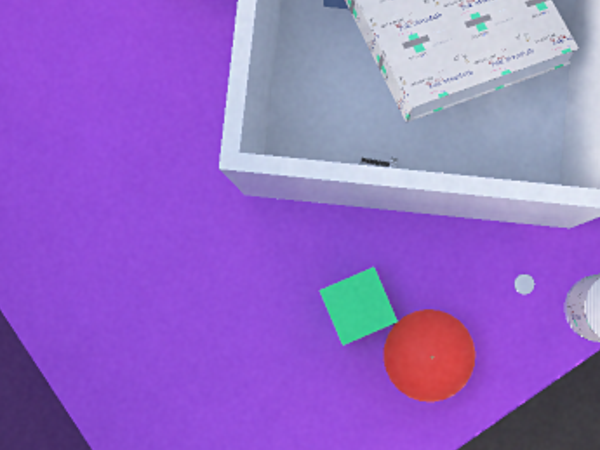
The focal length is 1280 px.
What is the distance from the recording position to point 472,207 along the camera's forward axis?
105.8cm

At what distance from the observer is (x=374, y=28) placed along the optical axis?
1.035m

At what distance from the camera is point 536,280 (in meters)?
1.162

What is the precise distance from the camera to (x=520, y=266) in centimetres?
116.4

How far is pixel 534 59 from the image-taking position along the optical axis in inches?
40.76

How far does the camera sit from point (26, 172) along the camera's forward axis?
1.190 m
